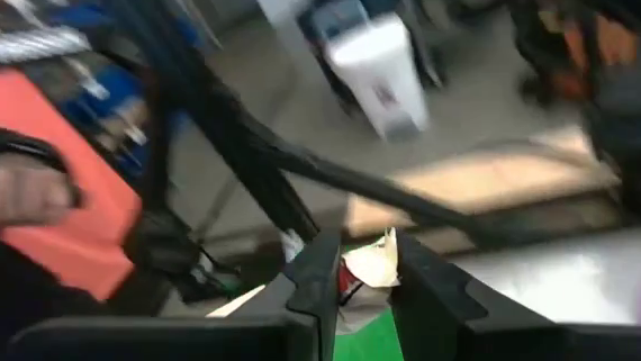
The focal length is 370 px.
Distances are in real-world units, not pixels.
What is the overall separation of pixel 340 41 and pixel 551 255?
198.1 centimetres

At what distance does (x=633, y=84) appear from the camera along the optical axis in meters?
0.270

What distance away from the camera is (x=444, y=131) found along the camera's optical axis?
6.678ft

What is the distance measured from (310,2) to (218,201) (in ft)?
4.713

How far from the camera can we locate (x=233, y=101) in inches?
13.27

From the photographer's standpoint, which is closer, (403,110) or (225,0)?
(403,110)

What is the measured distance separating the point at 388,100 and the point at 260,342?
2119 millimetres

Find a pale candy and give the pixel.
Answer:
[370,260]

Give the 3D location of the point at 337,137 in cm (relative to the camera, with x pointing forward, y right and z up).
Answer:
(255.9, 12.4, 29.9)

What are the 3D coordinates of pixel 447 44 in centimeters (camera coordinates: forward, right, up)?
(277.1, 97.6, 104.8)

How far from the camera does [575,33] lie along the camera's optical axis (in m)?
1.459

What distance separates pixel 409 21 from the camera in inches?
84.57

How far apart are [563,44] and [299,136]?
1.789 metres

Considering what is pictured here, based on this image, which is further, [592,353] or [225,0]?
[225,0]

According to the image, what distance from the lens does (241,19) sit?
14.815ft

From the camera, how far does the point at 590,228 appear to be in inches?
13.99

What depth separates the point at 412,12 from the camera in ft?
6.985

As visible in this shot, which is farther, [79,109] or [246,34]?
[246,34]
